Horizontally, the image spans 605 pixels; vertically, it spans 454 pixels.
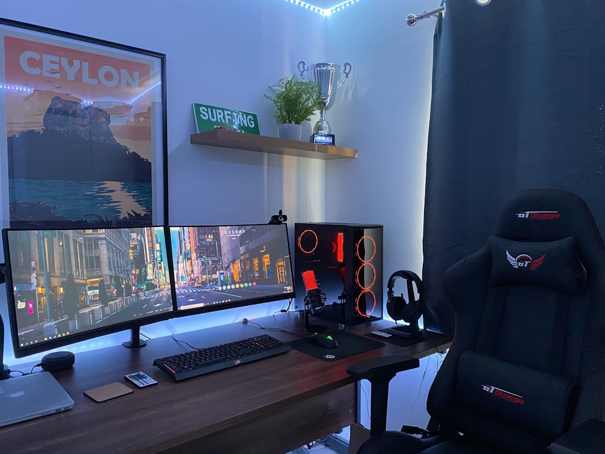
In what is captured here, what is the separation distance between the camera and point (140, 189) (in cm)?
176

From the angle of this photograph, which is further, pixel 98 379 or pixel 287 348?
pixel 287 348

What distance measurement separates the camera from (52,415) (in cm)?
107

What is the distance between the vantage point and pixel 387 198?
7.12ft

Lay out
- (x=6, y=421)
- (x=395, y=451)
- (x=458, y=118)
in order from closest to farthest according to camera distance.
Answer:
(x=6, y=421) → (x=395, y=451) → (x=458, y=118)

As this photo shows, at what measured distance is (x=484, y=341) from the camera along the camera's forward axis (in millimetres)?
1383

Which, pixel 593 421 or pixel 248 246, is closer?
pixel 593 421

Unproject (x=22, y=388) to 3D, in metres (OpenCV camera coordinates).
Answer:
(-0.75, 0.43, 1.17)

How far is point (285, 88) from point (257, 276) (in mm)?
926

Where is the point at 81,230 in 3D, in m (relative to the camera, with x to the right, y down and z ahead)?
(-0.70, 0.01, 1.38)

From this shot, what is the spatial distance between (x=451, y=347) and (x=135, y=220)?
128cm

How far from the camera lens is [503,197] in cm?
167

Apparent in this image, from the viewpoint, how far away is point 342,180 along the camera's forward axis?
240 cm

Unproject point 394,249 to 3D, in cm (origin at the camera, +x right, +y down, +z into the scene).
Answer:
(45, 11, 214)

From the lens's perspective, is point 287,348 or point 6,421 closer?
point 6,421

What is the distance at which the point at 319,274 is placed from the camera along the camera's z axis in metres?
2.06

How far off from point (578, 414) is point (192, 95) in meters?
1.81

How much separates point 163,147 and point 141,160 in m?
0.11

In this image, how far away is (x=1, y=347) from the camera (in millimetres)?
1277

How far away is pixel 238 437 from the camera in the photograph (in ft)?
5.33

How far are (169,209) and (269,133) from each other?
0.66 m

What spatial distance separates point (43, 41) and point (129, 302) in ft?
3.15

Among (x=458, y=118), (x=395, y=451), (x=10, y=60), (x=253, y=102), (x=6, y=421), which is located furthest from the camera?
(x=253, y=102)
